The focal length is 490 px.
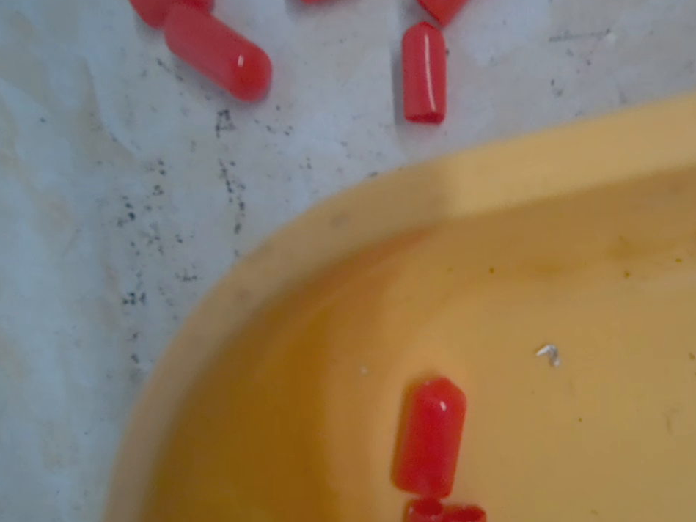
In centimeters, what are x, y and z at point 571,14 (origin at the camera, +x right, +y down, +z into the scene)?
(4.5, -4.6, 9.5)

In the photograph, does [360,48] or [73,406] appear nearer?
[360,48]

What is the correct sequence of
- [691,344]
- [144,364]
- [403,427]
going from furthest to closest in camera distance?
1. [144,364]
2. [403,427]
3. [691,344]

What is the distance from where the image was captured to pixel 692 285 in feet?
0.280

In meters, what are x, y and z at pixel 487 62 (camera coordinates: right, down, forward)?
(0.030, -0.039, 0.102)

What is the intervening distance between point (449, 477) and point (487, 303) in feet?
0.121

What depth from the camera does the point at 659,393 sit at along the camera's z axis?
88 mm

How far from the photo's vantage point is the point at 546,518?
96 mm

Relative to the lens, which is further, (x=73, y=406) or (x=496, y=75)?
(x=73, y=406)

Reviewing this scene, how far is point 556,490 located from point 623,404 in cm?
2.3

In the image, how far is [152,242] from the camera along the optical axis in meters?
0.135

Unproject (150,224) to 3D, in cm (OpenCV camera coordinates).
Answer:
(-4.6, -0.7, 13.5)

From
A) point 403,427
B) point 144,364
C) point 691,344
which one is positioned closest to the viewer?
point 691,344

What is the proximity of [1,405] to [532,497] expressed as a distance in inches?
5.57

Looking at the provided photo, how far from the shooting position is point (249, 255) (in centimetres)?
12.0

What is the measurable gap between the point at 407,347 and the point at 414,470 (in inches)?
0.99

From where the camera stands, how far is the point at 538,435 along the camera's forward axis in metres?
0.098

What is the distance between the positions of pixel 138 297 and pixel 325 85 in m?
0.068

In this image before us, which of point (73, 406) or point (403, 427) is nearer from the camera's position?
point (403, 427)

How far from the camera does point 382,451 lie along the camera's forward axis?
0.361ft

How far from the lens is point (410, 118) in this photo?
106mm

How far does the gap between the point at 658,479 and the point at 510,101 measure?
3.16 inches

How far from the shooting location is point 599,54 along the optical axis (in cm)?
9.3
